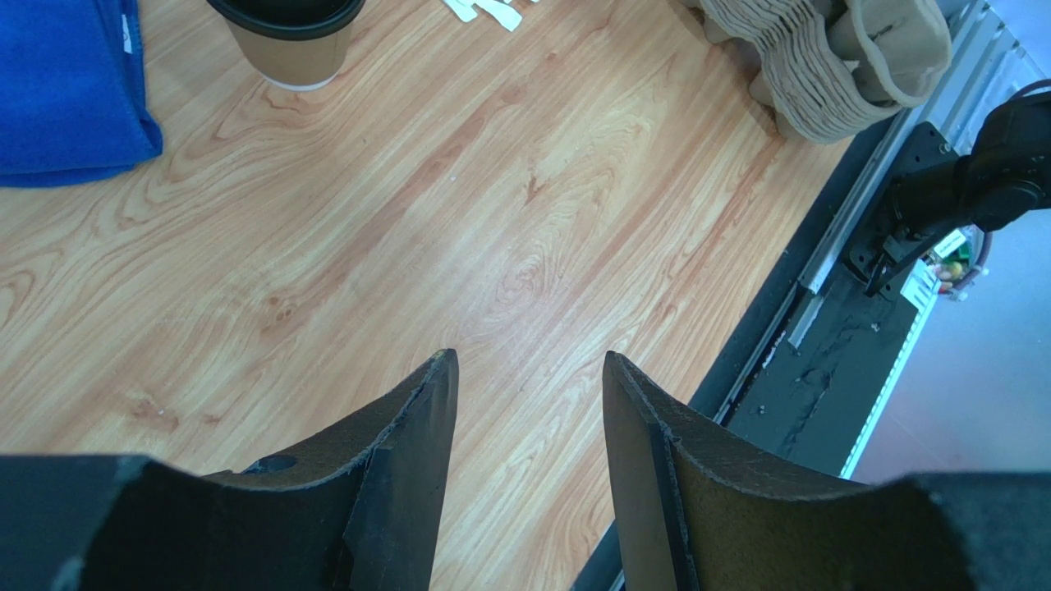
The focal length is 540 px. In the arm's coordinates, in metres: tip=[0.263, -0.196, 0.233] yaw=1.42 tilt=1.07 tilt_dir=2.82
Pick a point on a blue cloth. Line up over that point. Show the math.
Blue cloth: at (78, 125)
Spot straight below the gripper: (432, 381)
Offset right in the picture ≈ -0.199 m
Offset up in the picture ≈ 0.130 m
Picture right, in the arm's axes = (cos(yaw), sin(yaw)) = (cos(1.42), sin(1.42)) = (0.150, 0.989)
Picture up, in the arm's axes = (-sin(yaw), cos(yaw)) = (-0.989, 0.150)
Move = offset right * picture right + offset up * picture up = -0.199 * (0.150, 0.989) + 0.130 * (-0.989, 0.150) = (-0.158, -0.177) m
Goal = tip + move = (0.263, -0.196) + (-0.158, -0.177) = (0.105, -0.373) m
Distance to move = sqrt((-0.158)^2 + (-0.177)^2) = 0.237 m
Lined up before moving (within 0.02 m)? 0.237 >= 0.02, so no
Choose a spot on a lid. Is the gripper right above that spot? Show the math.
Lid: at (293, 25)
Spot straight below the gripper: (432, 381)
Offset right in the picture ≈ -0.090 m
Offset up in the picture ≈ 0.175 m
Picture right, in the arm's axes = (cos(yaw), sin(yaw)) = (cos(1.42), sin(1.42)) = (0.150, 0.989)
Picture up, in the arm's axes = (-sin(yaw), cos(yaw)) = (-0.989, 0.150)
Move = offset right * picture right + offset up * picture up = -0.090 * (0.150, 0.989) + 0.175 * (-0.989, 0.150) = (-0.187, -0.063) m
Goal = tip + move = (0.263, -0.196) + (-0.187, -0.063) = (0.076, -0.259) m
Distance to move = sqrt((-0.187)^2 + (-0.063)^2) = 0.197 m
Lined up (within 0.02 m)? 0.197 >= 0.02, so no
